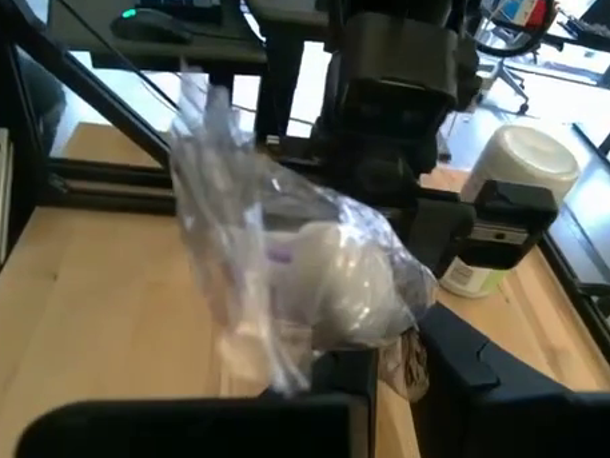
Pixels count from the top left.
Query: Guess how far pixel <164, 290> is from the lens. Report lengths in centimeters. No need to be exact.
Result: 50 cm
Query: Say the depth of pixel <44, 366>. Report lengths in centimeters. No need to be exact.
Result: 42 cm
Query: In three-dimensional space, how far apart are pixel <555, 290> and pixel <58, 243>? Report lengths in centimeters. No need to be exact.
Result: 66 cm
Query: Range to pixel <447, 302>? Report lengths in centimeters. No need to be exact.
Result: 55 cm
